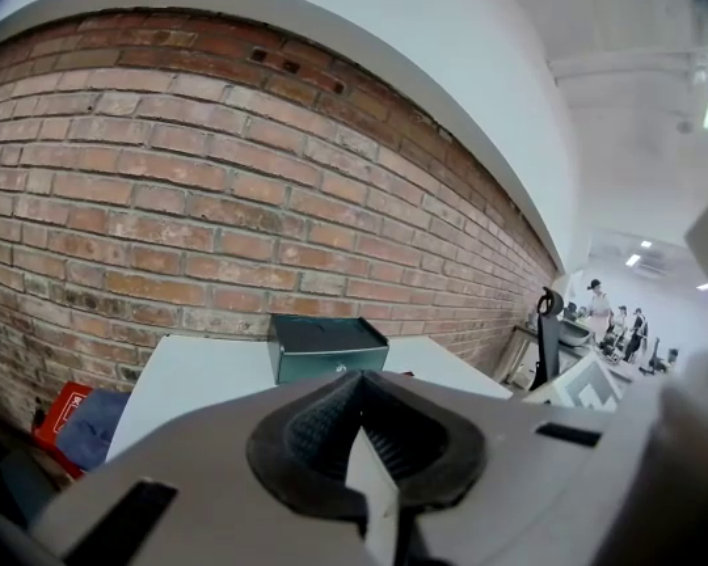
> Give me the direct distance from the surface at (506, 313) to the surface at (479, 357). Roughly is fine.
14 in
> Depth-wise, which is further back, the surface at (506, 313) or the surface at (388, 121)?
the surface at (506, 313)
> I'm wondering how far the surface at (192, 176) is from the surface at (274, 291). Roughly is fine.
12 in
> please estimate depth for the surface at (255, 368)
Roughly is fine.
14 in
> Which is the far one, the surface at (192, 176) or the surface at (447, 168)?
the surface at (447, 168)
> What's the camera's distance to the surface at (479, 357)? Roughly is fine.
43 in
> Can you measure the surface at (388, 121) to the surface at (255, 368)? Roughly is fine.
26 in
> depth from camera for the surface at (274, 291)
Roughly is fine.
17 in
